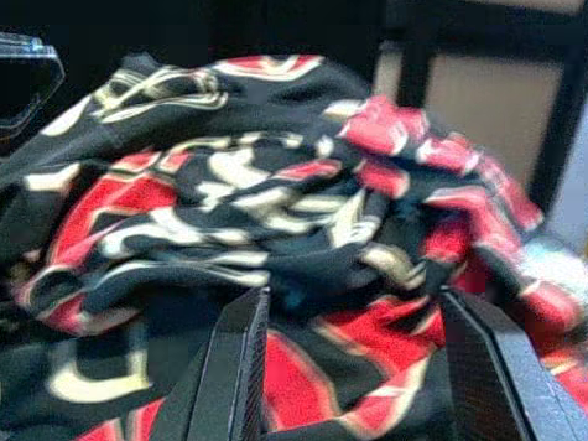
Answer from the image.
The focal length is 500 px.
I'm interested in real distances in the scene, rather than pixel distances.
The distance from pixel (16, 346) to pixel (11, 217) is 1.6 inches.
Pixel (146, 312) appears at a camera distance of 6.1 inches.
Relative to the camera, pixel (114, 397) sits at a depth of 5.8 inches.
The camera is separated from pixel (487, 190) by 6.9 inches.
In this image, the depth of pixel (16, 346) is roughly 6.4 inches.
